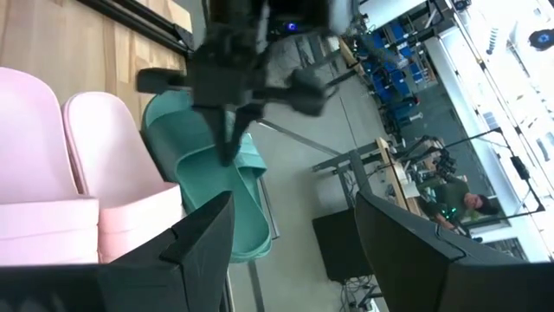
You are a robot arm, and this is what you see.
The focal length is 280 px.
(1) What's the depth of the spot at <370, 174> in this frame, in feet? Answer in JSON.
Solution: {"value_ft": 10.7}
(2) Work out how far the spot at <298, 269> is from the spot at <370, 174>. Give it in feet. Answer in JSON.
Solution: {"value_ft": 4.8}
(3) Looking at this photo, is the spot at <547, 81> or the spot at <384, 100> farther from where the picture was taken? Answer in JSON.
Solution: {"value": "spot at <384, 100>"}
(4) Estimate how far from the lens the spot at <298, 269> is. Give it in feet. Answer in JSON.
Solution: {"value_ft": 8.0}
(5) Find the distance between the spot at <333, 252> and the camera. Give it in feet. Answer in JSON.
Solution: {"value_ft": 9.0}
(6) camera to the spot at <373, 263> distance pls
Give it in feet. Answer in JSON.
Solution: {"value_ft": 0.3}
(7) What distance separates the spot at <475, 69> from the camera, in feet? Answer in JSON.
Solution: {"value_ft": 14.0}
